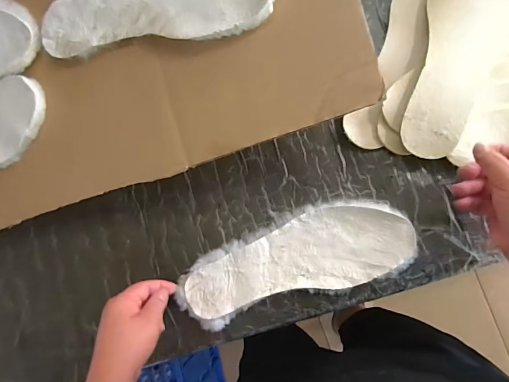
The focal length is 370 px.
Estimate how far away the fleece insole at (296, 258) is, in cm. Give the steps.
Opposite edges: (175, 298), (411, 221)
Physical size ≈ 30.1 cm
Apparent size = √((411 − 175)² + (298 − 221)²) = 248 px
Depth = focal length × physical size ÷ apparent size = 370 × 30.1 ÷ 248 = 44.9 cm
